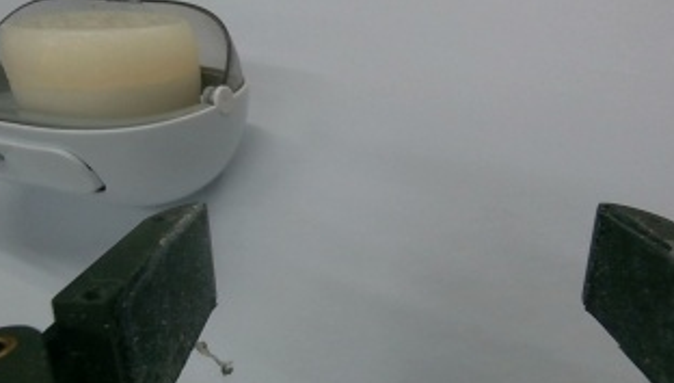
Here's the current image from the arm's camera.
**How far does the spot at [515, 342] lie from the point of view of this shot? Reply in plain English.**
It's roughly 14.2 cm from the lens.

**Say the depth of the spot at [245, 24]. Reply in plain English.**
Around 28.9 cm.

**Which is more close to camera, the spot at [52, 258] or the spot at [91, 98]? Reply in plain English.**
The spot at [91, 98].

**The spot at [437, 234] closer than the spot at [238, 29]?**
yes

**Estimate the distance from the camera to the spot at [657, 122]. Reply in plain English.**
It's 18.7 cm away.

